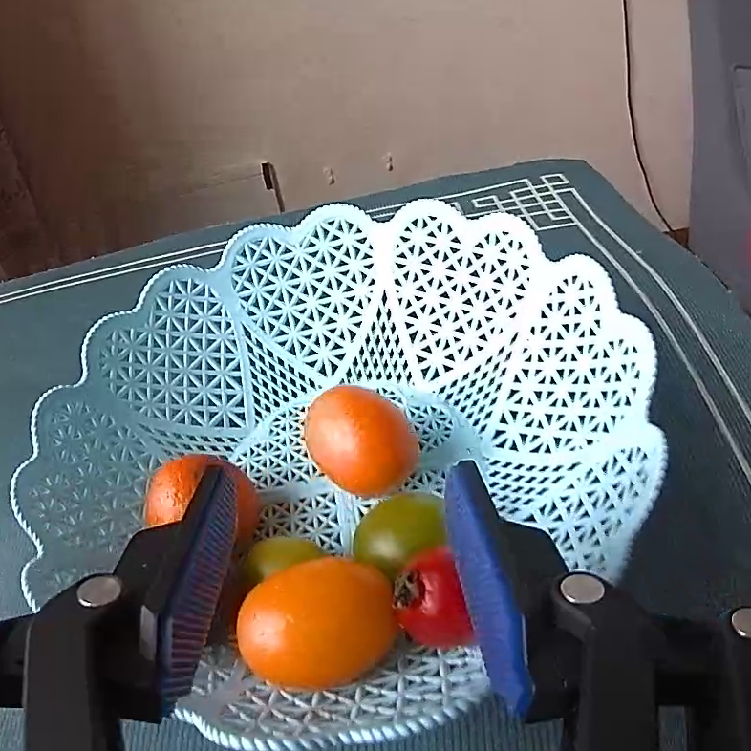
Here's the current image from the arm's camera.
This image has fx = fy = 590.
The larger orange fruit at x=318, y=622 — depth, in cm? 13.4 centimeters.
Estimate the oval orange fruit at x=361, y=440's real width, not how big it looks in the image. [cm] 4.2 centimeters.
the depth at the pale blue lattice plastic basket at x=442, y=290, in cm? 24.9 centimeters.
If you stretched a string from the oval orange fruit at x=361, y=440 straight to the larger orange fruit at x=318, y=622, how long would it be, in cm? 6.9 centimeters.
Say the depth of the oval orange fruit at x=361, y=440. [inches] 7.5 inches.
